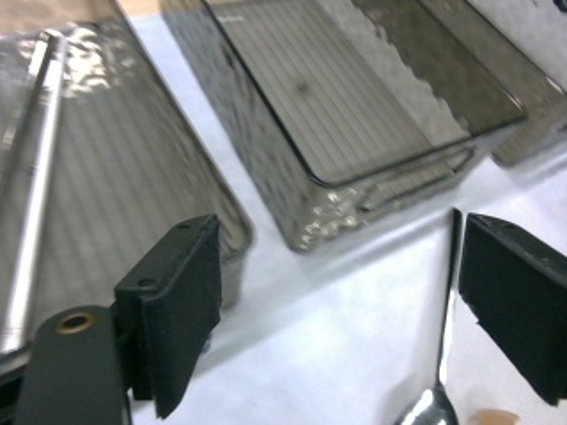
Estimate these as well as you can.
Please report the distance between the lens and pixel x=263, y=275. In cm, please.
Looks like 23.0 cm.
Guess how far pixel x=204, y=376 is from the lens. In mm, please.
The camera is 199 mm from pixel x=204, y=376.
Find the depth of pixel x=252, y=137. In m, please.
Looks like 0.234 m.
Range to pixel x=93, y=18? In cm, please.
Around 30.7 cm.
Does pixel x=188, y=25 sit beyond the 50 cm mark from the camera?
No
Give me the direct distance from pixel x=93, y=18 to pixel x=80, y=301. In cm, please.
Looks like 22.4 cm.
